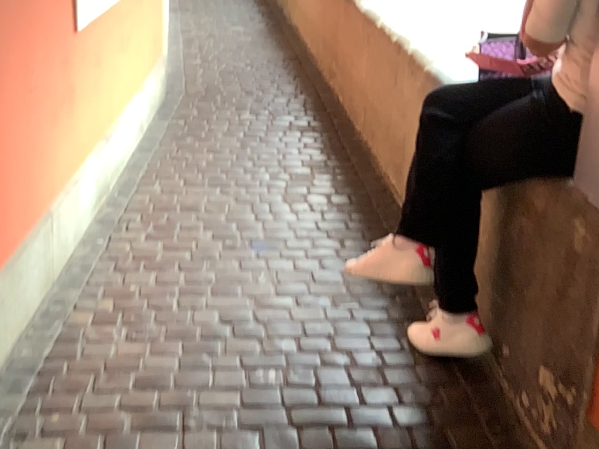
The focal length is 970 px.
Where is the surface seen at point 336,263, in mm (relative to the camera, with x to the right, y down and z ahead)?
(124, 135, 3386)

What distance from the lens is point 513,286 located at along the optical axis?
2.56m

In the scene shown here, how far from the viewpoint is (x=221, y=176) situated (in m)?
4.23

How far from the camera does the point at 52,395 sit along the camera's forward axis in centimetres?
254

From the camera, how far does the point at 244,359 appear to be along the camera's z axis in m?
2.75

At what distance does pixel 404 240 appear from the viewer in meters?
2.51

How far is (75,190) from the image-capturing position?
132 inches

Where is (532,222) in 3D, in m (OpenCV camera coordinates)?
(0.57, -0.01, 2.42)

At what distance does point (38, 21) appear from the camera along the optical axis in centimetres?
283

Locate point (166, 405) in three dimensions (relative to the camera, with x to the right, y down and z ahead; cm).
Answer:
(-34, 47, 251)

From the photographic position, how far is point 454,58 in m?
4.21

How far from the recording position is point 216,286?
10.5ft
